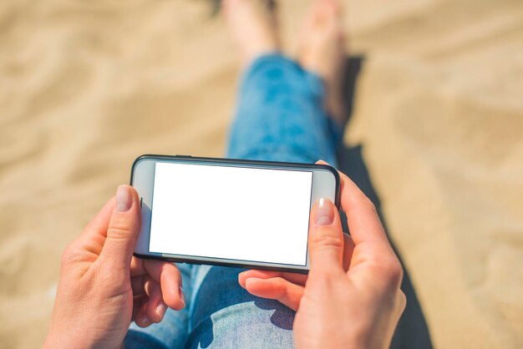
Measured from the camera, the smartphone at (229, 210) is 40.4 cm away.
At full length, the smartphone at (229, 210) measures close to 12.9 cm.
The real width of the smartphone at (229, 210) is roughly 7.1 cm.
